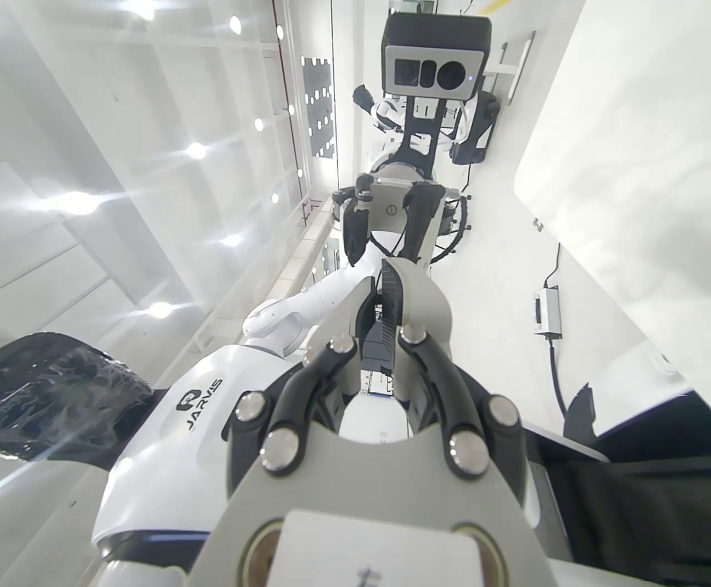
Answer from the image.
> am i right that the spot at (579, 466) is further from camera than the spot at (159, 458)
Yes.
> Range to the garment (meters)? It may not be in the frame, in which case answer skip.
skip
> Do you have the power brick in sight?
Yes.
